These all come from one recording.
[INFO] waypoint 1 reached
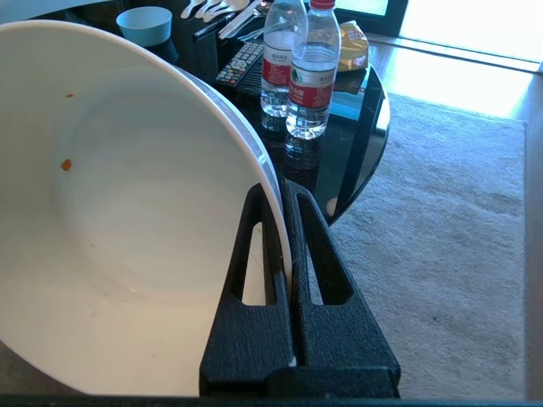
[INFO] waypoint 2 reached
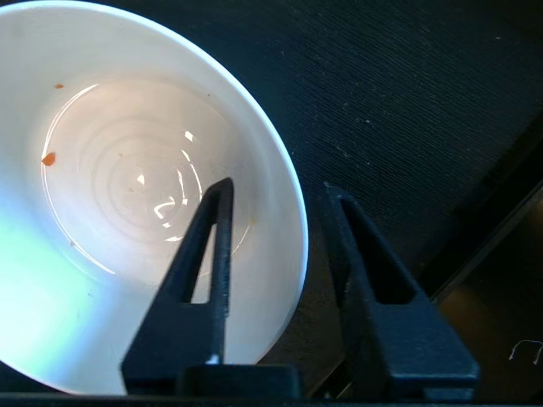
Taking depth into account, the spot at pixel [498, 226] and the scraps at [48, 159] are 17.4 cm apart.
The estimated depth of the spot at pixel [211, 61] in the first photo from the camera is 73.2 cm.
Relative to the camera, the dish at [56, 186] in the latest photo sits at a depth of 13.7 cm.
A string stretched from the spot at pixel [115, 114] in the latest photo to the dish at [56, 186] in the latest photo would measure 3.8 cm.
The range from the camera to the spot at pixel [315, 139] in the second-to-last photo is 56.2 cm.
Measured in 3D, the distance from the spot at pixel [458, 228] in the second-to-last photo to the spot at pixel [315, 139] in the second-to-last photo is 68.8 cm.
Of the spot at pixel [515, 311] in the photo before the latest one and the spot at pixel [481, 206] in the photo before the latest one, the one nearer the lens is the spot at pixel [515, 311] in the photo before the latest one.
